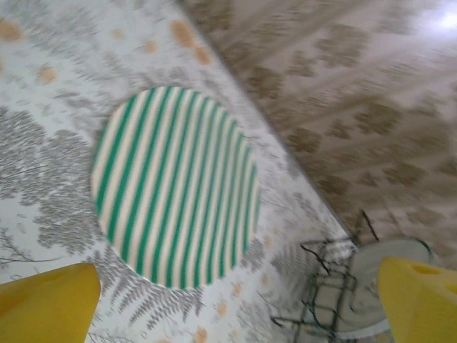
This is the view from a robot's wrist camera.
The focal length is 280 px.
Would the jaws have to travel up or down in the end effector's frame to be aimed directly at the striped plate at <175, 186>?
Move the gripper down.
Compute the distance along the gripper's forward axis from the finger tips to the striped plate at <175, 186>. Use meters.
0.231 meters.
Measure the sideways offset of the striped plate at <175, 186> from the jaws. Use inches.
Something like 2.8 inches left.
